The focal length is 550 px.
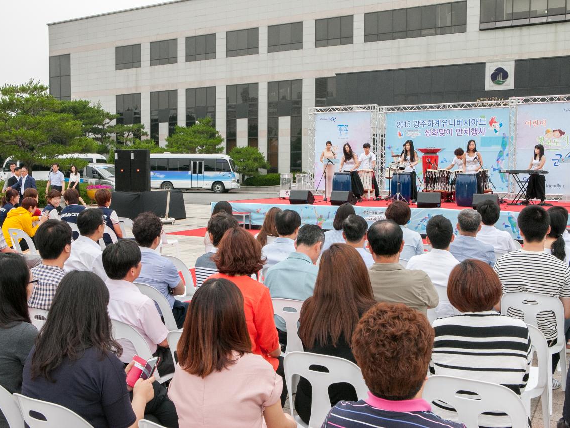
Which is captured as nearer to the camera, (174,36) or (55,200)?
(55,200)

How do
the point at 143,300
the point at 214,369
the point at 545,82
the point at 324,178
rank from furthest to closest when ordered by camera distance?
the point at 545,82, the point at 324,178, the point at 143,300, the point at 214,369

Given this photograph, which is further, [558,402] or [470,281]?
[558,402]

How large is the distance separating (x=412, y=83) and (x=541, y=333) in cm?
2242

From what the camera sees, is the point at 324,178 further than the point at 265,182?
No

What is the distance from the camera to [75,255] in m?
4.92

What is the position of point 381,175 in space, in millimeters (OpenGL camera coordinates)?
(3013, 1203, -17154)

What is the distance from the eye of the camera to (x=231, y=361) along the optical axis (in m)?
2.05

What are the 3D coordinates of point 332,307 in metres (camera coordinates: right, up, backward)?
(0.24, -0.47, -2.78)

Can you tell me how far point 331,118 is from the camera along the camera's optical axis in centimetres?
1687

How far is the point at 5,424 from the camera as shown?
7.89 ft

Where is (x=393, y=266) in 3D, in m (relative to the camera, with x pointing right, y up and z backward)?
(0.69, -0.33, -3.49)

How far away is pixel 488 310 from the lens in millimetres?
2690

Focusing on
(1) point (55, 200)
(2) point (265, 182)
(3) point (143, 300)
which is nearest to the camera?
(3) point (143, 300)

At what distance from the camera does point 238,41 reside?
1456 inches

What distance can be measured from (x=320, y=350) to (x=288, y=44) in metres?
34.7

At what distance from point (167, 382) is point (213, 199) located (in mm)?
20753

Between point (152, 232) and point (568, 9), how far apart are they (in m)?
28.5

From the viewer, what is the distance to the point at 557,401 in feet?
12.5

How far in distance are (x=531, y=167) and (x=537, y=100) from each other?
42.9ft

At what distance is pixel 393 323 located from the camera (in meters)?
1.69

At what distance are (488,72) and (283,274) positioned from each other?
21952mm

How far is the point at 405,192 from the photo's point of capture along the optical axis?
45.1 ft
